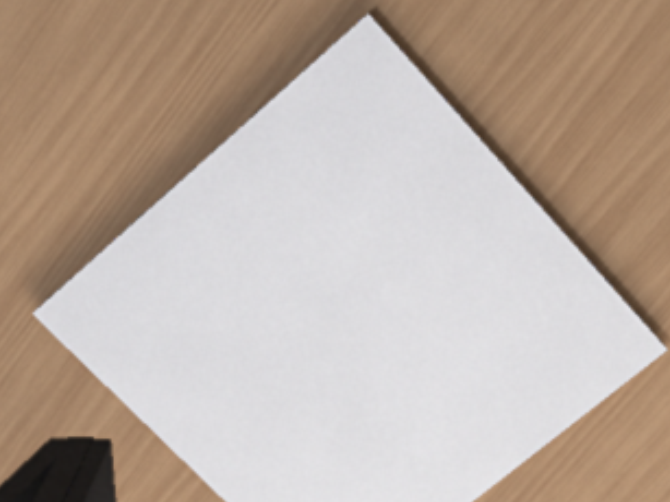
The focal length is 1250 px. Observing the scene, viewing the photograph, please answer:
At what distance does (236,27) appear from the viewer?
0.871 ft

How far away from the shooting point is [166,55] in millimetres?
268

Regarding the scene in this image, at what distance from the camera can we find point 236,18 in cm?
26.5

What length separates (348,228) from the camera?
274 millimetres

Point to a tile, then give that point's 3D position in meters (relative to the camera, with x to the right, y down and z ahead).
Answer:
(350, 317), at (0.003, 0.015, 0.281)

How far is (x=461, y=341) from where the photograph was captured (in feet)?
0.924

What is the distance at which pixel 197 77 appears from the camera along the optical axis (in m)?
0.269

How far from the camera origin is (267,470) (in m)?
0.294
